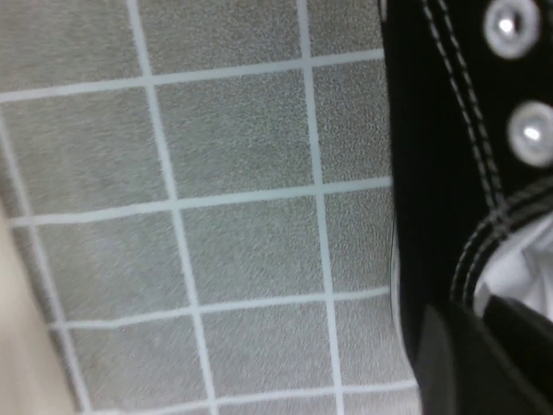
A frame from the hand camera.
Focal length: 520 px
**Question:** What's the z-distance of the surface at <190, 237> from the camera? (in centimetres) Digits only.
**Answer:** 17.0

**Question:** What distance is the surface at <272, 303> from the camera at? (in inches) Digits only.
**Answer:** 7.0

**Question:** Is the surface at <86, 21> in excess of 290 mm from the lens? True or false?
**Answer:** False

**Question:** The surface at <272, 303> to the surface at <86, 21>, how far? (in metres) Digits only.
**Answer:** 0.105

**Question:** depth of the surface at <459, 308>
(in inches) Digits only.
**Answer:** 4.2

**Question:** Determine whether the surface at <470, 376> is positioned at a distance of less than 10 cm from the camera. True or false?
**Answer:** True

